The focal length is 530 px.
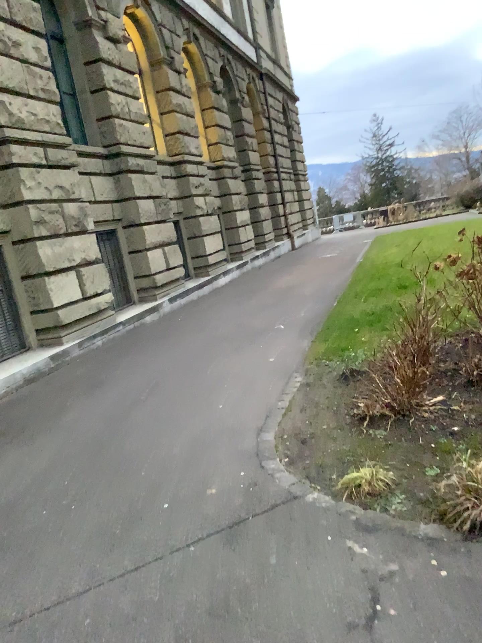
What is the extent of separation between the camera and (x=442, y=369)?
3885mm

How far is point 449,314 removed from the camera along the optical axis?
4.25 metres

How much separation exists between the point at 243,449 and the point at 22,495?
150cm

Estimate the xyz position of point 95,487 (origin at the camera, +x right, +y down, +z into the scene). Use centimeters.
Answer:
(-95, 113, 351)

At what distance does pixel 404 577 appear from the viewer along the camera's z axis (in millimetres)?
2174

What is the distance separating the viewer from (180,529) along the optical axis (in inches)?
111

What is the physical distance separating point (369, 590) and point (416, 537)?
402 millimetres

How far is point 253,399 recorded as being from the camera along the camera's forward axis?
15.6ft

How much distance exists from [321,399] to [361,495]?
1.58m

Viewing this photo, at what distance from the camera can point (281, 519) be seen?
2.74 m

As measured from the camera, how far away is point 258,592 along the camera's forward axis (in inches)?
88.0

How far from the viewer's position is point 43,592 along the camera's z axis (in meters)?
2.48

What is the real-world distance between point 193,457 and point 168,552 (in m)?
1.11

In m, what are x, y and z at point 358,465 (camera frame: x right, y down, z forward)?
(0.71, 0.89, 3.17)

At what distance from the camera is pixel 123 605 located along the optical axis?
7.58 feet

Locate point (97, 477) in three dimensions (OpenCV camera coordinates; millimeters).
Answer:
(-970, 1112, 3652)

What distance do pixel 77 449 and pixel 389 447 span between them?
93.9 inches
